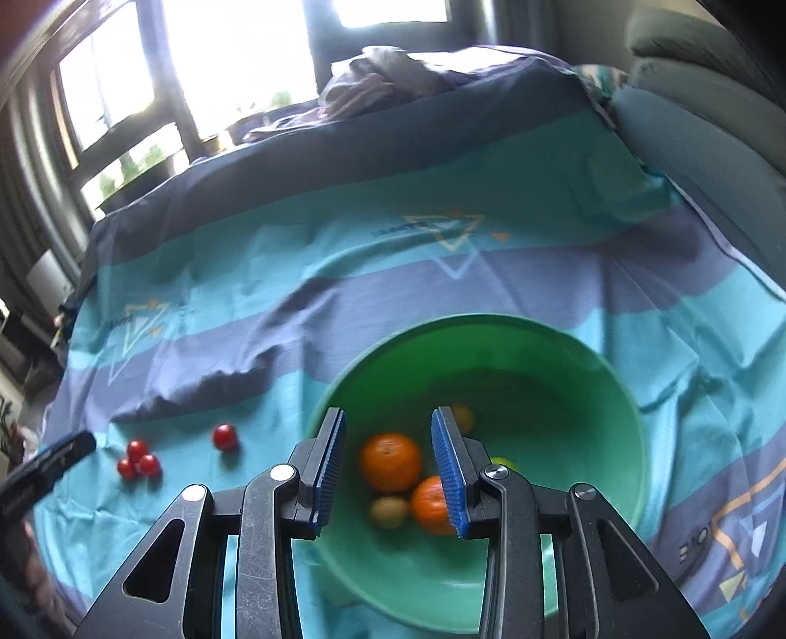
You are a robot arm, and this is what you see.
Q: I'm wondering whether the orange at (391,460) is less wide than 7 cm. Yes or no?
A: yes
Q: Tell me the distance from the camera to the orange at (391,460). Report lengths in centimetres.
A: From the viewpoint of this photo, the orange at (391,460) is 19.0 cm away.
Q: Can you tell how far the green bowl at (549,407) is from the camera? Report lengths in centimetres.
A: Looking through the camera, the green bowl at (549,407) is about 21.4 cm away.
